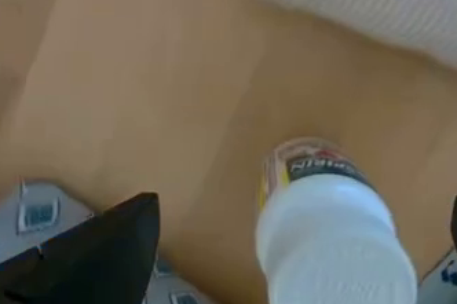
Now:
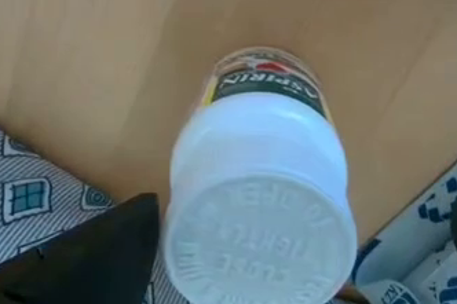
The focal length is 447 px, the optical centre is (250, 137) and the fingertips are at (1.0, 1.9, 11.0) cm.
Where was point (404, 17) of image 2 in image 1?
[420, 115]
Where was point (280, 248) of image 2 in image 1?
[359, 292]
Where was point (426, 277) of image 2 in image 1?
out of view
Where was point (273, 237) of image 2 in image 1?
[355, 282]
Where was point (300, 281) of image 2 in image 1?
out of view
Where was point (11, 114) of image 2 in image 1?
[98, 194]
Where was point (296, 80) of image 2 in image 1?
[347, 164]
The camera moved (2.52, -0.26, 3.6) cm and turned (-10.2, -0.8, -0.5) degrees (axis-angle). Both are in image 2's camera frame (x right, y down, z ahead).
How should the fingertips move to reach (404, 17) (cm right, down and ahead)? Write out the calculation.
In image 1: (420, 115)
Lens distortion: small
Without the rotation = (420, 115) rotated by (10.2, 0.8, 0.5) degrees = (432, 35)
Shift in x = 432 - 404 = 28 px
Pixels from centre = 432 - 250 = 182 px
Depth = (focal length × move right - pixels from centre × move ahead) / shift = (447 × 2.52 - 182 × 3.6) / 28 = (1126.44 - 655.2) / 28 = 471.24 / 28 = 16.8 cm
Right of the camera = (x - centre x) × depth / focal length = (404 - 250) × 16.8 / 447 = 5.8 cm
Down from the camera = (y - centre y) × depth / focal length = (17 - 137) × 16.8 / 447 = -4.5 cm
From the fingertips = (right, down, depth) - fingertips = (5.8, -4.5, 16.8) - (1.0, 1.9, 11.0) = (4.8, -6.4, 5.8) cm
Between the fingers? no
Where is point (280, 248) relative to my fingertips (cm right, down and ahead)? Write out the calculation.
In image 1: (359, 292)
Lens distortion: small
Without the rotation = (359, 292) rotated by (10.2, 0.8, 0.5) degrees = (360, 208)
Shift in x = 360 - 280 = 80 px
Pixels from centre = 360 - 250 = 110 px
Depth = (focal length × move right - pixels from centre × move ahead) / shift = (447 × 2.52 - 110 × 3.6) / 80 = (1126.44 - 396) / 80 = 730.44 / 80 = 9.1 cm
Right of the camera = (x - centre x) × depth / focal length = (280 - 250) × 9.1 / 447 = 0.6 cm
Down from the camera = (y - centre y) × depth / focal length = (248 - 137) × 9.1 / 447 = 2.3 cm
From the fingertips = (right, down, depth) - fingertips = (0.6, 2.3, 9.1) - (1.0, 1.9, 11.0) = (-0.4, 0.4, -1.9) cm
Between the fingers? yes
